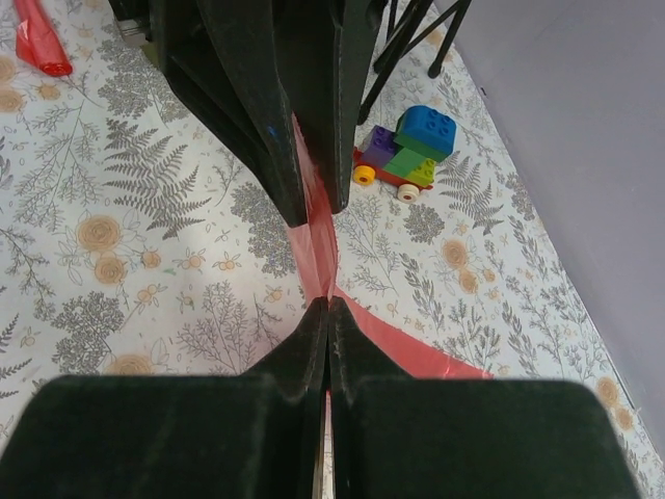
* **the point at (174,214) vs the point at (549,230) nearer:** The point at (174,214)
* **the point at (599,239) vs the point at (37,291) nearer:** The point at (37,291)
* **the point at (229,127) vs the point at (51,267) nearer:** The point at (229,127)
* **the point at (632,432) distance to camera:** 21.9 in
